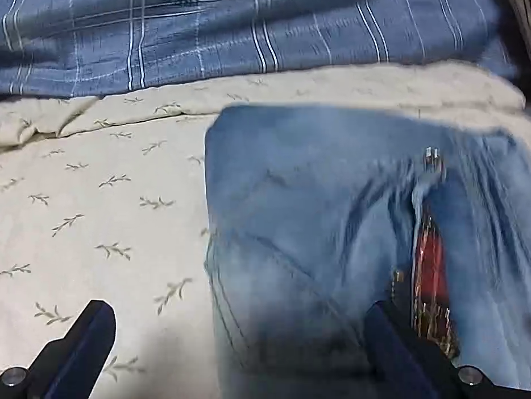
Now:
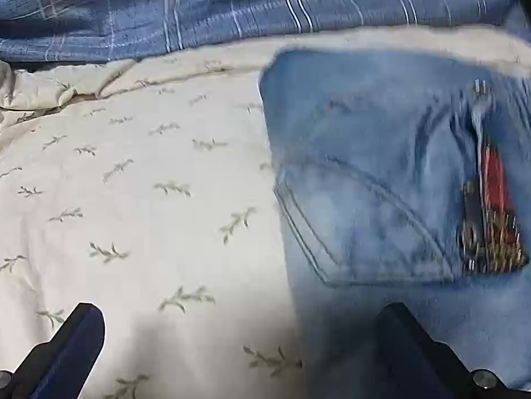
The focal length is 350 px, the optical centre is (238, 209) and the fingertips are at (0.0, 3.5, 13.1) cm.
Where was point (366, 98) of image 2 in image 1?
[305, 169]
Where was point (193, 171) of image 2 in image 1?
[136, 232]
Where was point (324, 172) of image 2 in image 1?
[248, 254]
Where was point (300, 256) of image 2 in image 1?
[223, 337]
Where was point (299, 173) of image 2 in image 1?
[225, 252]
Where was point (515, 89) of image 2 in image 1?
[474, 149]
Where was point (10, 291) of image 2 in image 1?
out of view
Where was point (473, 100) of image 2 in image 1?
[421, 172]
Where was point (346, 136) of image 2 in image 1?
[277, 214]
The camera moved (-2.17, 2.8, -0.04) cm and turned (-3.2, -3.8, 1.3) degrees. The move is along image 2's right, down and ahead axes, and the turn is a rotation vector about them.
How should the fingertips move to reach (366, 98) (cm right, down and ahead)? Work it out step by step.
In image 1: (305, 169)
Lens distortion: too large to triangulate
Depth ≈ 17.0 cm
Right of the camera ≈ 6.8 cm
Down from the camera ≈ -5.9 cm
Offset = (right, down, depth) − fingertips = (6.8, -5.9, 17.0) − (0.0, 3.5, 13.1) = (6.8, -9.4, 3.9) cm
Would the fingertips close on that exact spot? no
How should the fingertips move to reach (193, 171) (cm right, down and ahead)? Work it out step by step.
In image 1: (136, 232)
Lens distortion: small
Without the rotation = (136, 232) rotated by (3.2, 3.8, -1.3) degrees = (161, 214)
Parallax in y = 214 − 171 = 43 px
Pixels from centre = 214 − 209 = 5 px
Depth = (focal length × move down − pixels from centre × move ahead) ÷ parallax = (350 × 2.8 − 5 × (-0.04)) ÷ 43 = (980 − (-0.2)) ÷ 43 = 980.2 ÷ 43 = 22.8 cm
Right of the camera = (x − centre x) × depth ÷ focal length = (193 − 238) × 22.8 ÷ 350 = -2.9 cm
Down from the camera = (y − centre y) × depth ÷ focal length = (171 − 209) × 22.8 ÷ 350 = -2.5 cm
Offset = (right, down, depth) − fingertips = (-2.9, -2.5, 22.8) − (0.0, 3.5, 13.1) = (-2.9, -6.0, 9.7) cm
Would the fingertips close on that exact spot? no
